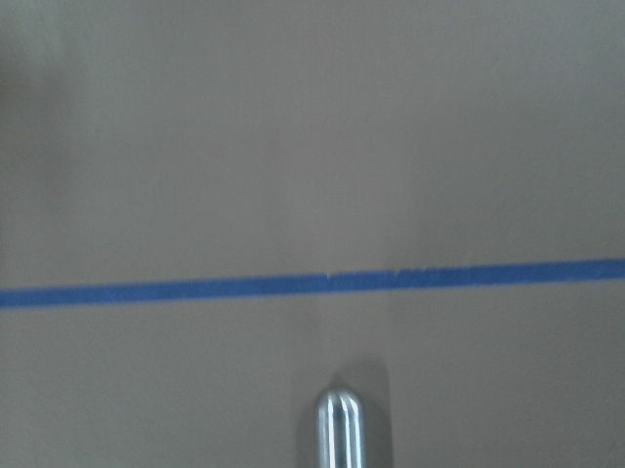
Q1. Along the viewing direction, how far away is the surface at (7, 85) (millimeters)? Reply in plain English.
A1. The estimated depth of the surface at (7, 85) from the camera is 246 mm.

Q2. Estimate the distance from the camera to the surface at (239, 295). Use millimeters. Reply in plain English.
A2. The depth of the surface at (239, 295) is 232 mm.

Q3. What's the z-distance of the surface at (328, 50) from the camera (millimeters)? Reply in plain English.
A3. The depth of the surface at (328, 50) is 233 mm.

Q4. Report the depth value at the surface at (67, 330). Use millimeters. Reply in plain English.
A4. The camera sees the surface at (67, 330) at a depth of 238 mm.

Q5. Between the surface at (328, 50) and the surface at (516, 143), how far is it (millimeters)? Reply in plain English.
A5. The distance separating the surface at (516, 143) and the surface at (328, 50) is roughly 105 mm.

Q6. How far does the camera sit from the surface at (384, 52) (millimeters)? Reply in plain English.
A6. From the lens, the surface at (384, 52) is about 231 mm away.

